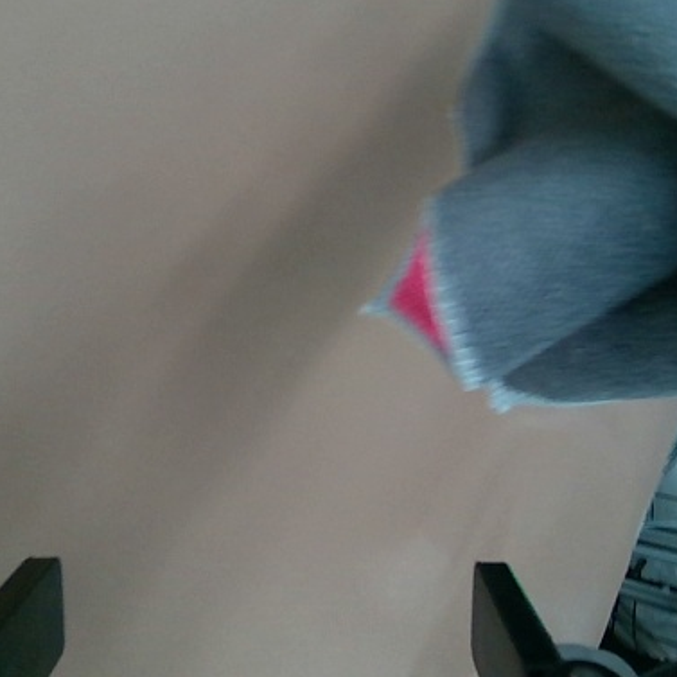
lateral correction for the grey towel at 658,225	right
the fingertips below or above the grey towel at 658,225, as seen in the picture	below
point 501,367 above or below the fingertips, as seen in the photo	above
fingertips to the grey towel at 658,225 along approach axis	0.033 meters
